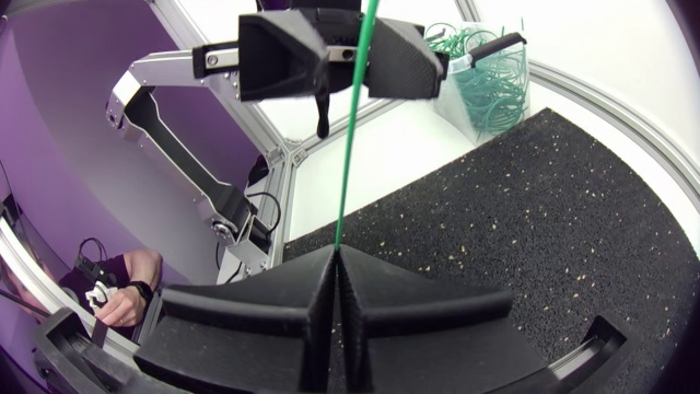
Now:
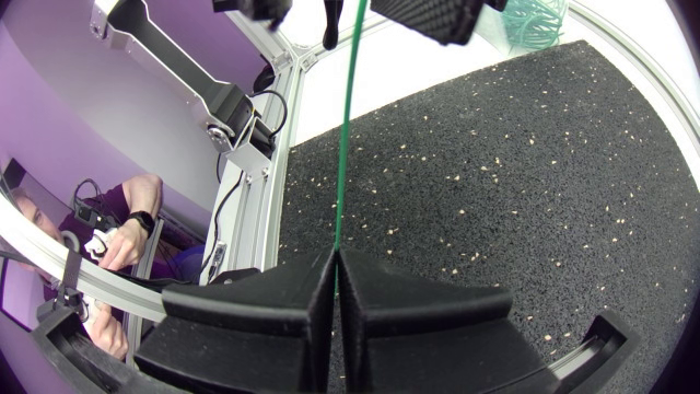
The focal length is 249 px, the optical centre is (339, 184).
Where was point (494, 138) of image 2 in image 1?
[461, 228]
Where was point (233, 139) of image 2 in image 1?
[236, 235]
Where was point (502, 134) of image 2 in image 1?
[468, 223]
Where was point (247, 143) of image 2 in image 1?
[247, 240]
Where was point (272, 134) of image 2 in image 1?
[269, 231]
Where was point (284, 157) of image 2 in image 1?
[280, 252]
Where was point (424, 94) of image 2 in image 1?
[401, 193]
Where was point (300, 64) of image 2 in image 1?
[291, 159]
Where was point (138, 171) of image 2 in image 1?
[139, 246]
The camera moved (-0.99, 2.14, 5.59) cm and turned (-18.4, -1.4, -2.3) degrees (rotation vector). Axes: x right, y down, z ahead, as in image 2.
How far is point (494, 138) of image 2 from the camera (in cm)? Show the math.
Match in image 1: (461, 228)
Lens distortion: too large to triangulate
Estimated depth ≈ 23.9 cm
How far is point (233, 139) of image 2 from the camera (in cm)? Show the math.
Match in image 1: (236, 235)
Lens distortion: too large to triangulate
Estimated depth ≈ 34.5 cm
